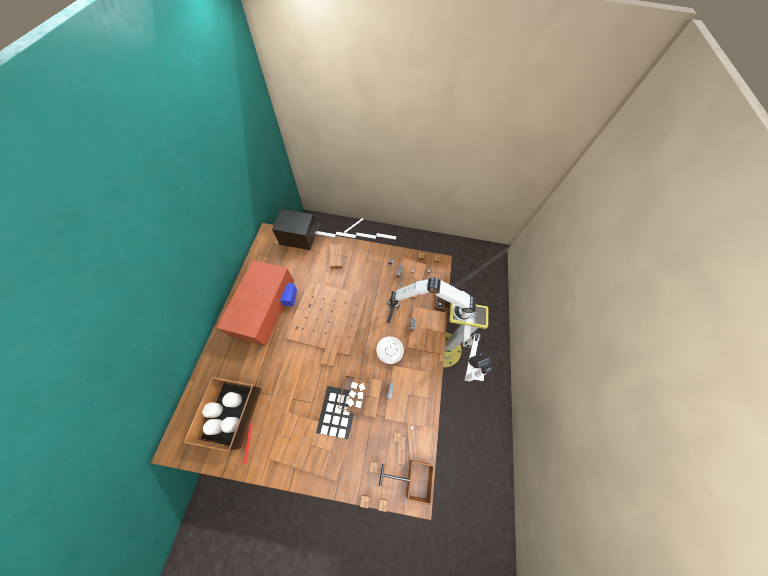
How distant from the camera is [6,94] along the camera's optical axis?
87.3 centimetres

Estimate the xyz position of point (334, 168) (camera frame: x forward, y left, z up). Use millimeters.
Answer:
(2904, 516, 1245)

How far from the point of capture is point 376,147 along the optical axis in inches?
102.30

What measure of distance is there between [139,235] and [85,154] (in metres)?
0.397

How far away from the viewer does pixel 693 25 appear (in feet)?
4.840

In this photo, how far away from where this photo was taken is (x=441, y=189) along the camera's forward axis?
114.42 inches

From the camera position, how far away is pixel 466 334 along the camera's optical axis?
191.5 cm

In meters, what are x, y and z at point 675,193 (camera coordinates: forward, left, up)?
(1.408, -1.473, 0.478)

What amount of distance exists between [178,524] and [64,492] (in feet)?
4.132

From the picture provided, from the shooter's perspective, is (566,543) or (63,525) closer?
(63,525)

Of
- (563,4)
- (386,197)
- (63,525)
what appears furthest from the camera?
(386,197)

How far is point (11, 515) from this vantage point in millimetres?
1079

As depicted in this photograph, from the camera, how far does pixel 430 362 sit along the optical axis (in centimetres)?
207.4

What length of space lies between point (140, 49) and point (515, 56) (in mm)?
2082

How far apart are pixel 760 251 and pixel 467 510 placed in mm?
2444

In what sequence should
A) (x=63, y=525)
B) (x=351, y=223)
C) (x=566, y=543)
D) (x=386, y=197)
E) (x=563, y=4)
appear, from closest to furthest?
(x=63, y=525) < (x=563, y=4) < (x=566, y=543) < (x=386, y=197) < (x=351, y=223)

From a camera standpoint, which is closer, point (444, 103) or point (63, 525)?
point (63, 525)

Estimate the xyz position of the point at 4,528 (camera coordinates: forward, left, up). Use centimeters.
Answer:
(106.5, 145.0, -91.9)

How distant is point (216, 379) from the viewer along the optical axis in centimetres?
181.9

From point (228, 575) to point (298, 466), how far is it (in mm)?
1223

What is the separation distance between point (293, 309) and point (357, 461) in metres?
1.164

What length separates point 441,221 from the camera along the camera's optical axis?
3.337 m
